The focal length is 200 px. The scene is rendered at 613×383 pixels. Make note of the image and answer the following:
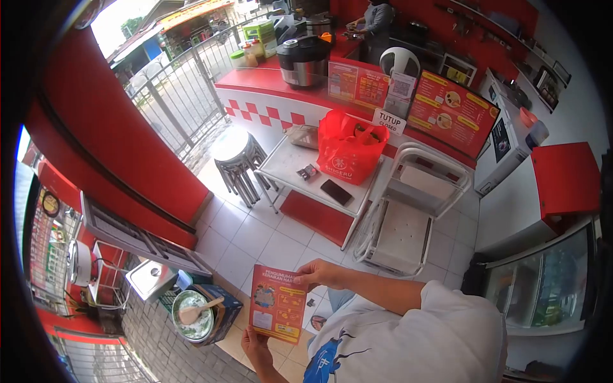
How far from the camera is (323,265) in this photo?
17.46 inches

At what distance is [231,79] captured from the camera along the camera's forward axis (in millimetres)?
1695

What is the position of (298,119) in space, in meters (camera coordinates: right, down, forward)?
(-0.115, -0.513, 1.183)

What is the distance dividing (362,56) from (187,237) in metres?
2.714

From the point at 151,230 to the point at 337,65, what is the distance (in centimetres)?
177.0

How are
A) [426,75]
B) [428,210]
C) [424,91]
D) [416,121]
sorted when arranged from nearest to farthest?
[426,75] < [424,91] < [416,121] < [428,210]

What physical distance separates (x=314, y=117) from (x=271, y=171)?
413 millimetres

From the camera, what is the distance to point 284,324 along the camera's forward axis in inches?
16.72

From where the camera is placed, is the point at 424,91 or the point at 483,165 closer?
the point at 424,91

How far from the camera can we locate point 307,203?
1.673 metres

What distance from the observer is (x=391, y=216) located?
1059mm

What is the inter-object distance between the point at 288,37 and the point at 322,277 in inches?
67.42

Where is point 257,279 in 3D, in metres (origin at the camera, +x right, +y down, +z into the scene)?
(-0.148, 0.202, 0.452)

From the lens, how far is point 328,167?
0.963 metres

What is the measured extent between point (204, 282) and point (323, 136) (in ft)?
4.626

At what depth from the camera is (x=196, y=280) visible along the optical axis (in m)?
1.168

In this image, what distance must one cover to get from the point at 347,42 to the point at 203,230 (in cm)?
258.1

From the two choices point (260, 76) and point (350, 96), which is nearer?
point (350, 96)

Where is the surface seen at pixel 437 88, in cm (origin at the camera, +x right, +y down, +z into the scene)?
(53.8, -49.4, 64.5)

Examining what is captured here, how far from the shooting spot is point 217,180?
6.441 ft

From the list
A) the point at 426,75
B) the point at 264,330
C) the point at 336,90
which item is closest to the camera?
the point at 264,330

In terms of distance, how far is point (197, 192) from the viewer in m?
1.544

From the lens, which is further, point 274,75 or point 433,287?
point 274,75
